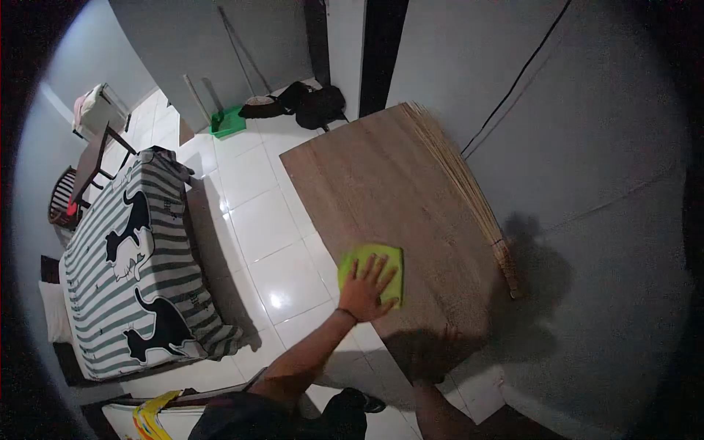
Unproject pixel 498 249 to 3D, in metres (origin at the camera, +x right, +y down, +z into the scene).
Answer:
(0.419, 0.090, 0.564)

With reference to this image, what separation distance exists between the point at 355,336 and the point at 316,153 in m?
1.05

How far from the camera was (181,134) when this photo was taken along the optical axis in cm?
158.4

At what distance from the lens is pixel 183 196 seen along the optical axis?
1.19 m

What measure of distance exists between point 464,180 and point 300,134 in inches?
51.28

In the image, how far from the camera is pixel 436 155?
65.6 centimetres

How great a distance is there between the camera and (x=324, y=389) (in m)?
1.06

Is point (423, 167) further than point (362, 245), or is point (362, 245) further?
point (423, 167)

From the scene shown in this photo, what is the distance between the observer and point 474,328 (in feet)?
1.71

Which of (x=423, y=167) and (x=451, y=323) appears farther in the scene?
(x=423, y=167)

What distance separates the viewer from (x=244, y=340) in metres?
1.08

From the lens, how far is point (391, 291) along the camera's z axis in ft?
1.78

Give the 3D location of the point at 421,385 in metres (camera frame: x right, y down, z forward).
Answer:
(0.186, 0.470, 0.490)

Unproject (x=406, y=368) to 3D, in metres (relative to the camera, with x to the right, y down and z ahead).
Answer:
(0.136, 0.403, 0.501)

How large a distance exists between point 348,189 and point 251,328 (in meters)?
1.11

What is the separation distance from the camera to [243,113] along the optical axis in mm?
1639

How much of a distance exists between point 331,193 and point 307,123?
1240mm

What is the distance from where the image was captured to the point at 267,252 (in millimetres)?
1336

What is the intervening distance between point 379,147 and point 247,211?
112.1 cm

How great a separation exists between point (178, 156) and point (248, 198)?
3.117ft
